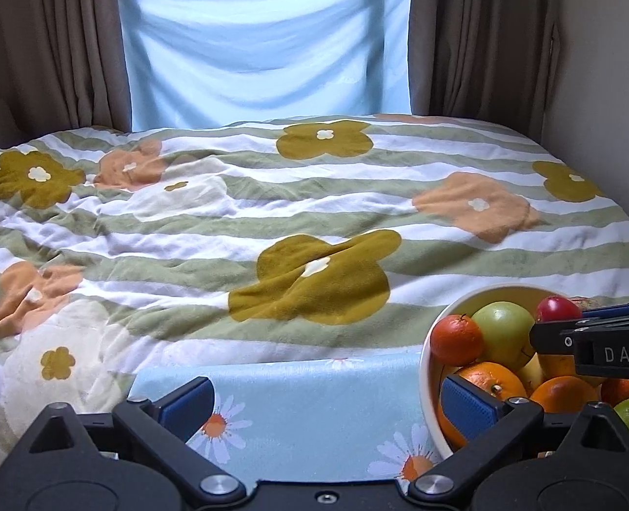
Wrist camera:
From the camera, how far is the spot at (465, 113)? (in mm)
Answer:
1304
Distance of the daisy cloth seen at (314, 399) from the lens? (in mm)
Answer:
250
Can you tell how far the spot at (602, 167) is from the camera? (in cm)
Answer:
91.8
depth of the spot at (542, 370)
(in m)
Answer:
0.219
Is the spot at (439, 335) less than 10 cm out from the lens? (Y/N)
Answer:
N
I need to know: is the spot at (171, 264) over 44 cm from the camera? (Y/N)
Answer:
Y
